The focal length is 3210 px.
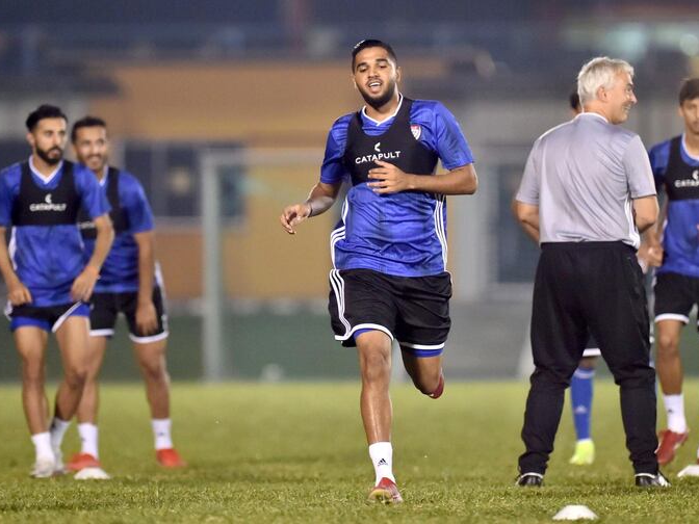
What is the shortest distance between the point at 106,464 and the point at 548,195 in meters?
5.97

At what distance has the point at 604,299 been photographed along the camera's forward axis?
15.5 metres

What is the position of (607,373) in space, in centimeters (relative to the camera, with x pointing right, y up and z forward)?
(322, -139, 3988)

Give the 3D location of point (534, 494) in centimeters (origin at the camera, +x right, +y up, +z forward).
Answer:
(84, -106, 1467)

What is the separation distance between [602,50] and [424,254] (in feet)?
193

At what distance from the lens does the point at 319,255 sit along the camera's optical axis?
48.1 metres

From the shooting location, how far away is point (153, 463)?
2106cm

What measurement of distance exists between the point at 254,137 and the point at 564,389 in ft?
180

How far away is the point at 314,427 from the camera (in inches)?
1056

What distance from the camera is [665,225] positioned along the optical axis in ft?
64.1

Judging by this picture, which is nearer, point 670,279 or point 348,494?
point 348,494

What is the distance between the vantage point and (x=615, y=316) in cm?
1550

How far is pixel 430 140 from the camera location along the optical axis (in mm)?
15373

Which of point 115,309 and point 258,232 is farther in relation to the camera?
point 258,232

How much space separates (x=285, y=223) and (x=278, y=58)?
58354mm

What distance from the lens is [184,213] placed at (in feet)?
202

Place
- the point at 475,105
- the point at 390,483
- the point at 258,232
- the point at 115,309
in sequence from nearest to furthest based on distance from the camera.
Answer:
the point at 390,483 → the point at 115,309 → the point at 258,232 → the point at 475,105

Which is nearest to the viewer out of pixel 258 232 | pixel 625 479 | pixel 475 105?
pixel 625 479

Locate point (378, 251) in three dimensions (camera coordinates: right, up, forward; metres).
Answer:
(0.14, 0.05, 15.24)

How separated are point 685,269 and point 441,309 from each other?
395 centimetres

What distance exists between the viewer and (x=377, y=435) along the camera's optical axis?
563 inches

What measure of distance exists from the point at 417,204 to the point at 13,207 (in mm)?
4519

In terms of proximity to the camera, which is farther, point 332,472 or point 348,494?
point 332,472
